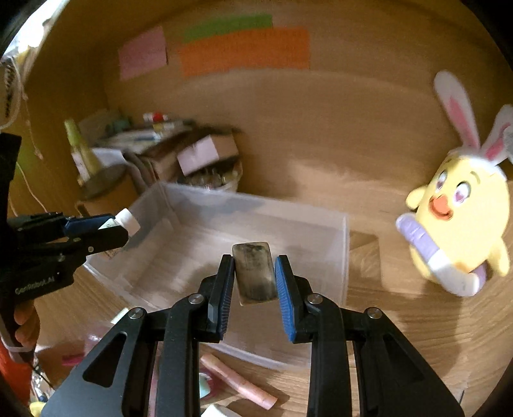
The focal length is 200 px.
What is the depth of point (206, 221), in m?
0.282
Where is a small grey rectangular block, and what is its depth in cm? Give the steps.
Pixel: (256, 271)
Endpoints: (250, 242), (259, 303)
Size in the image = √((259 − 250)² + (303 − 242)²) = 62 px
True size ≈ 3.9 cm
Depth = focal length × true size / size in the image = 200 × 3.9 / 62 = 12.6 cm
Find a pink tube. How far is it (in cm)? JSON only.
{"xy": [237, 382], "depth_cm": 13.0}
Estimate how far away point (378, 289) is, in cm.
19.6
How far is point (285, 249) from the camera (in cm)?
25.6
